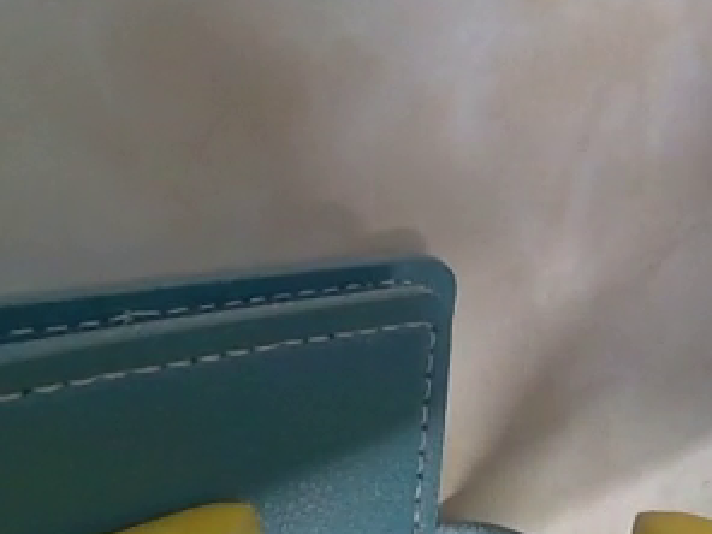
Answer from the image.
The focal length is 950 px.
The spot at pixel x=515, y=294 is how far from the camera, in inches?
The camera is 5.2 inches from the spot at pixel x=515, y=294.
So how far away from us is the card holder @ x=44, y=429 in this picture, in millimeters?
Roughly 81 millimeters.
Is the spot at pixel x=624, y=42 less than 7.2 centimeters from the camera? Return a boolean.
False
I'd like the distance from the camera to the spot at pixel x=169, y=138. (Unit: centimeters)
About 9.4 centimeters from the camera.
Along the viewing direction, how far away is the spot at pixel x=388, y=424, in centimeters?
10.7 centimeters or so.
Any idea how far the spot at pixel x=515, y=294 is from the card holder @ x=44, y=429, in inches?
Looks like 2.8 inches.
